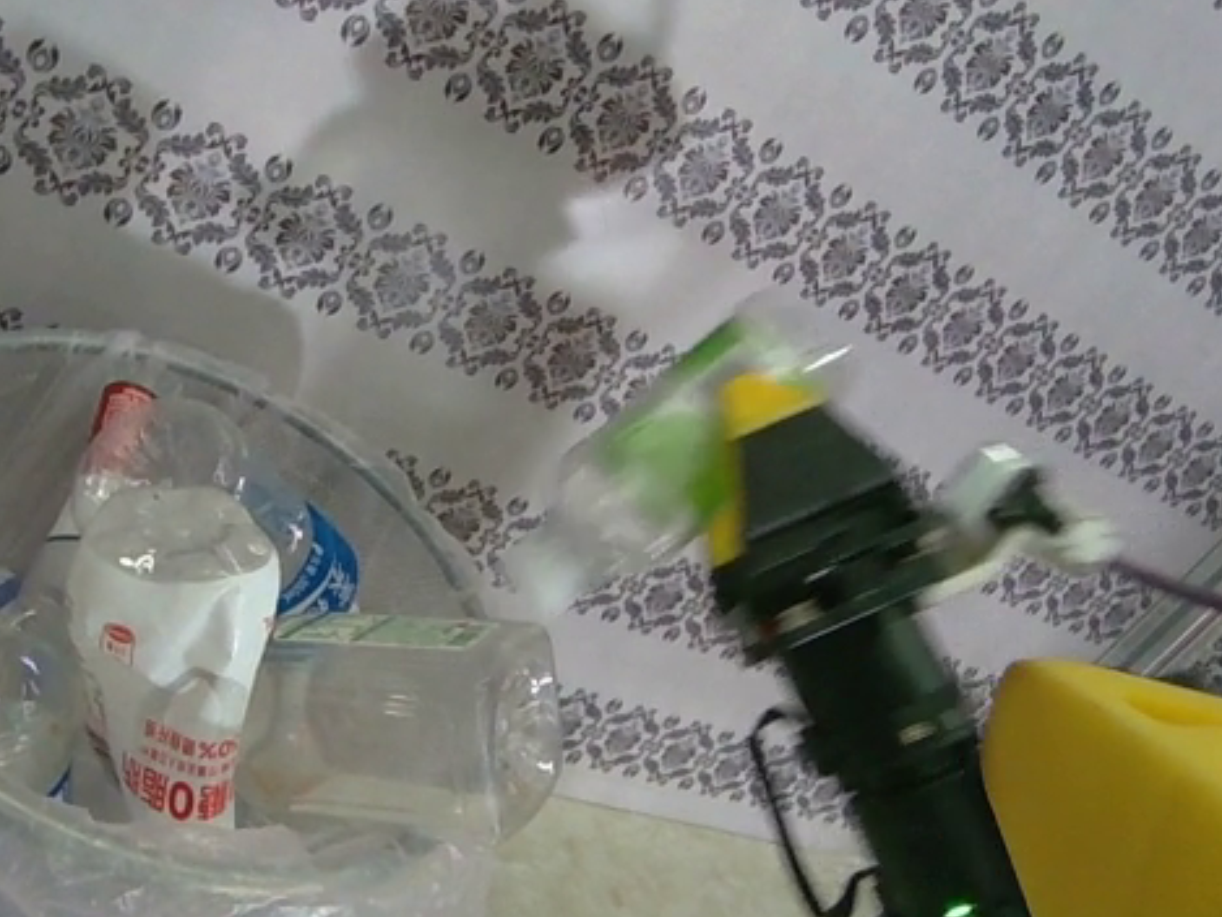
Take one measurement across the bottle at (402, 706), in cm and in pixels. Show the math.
True size ~ 6.3 cm
Opposite edges: (396, 825), (408, 617)
Apparent size = sqrt((408 - 396)**2 + (825 - 617)**2) = 208 px
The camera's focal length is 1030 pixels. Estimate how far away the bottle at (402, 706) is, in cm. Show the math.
Distance = focal length * true size / apparent size = 1030 * 6.3 / 208 = 31.2 cm
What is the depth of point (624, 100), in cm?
54.3
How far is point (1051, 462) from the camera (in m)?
0.76
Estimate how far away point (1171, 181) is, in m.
0.66
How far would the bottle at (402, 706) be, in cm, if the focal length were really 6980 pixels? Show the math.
Distance = focal length * true size / apparent size = 6980 * 6.3 / 208 = 211.4 cm
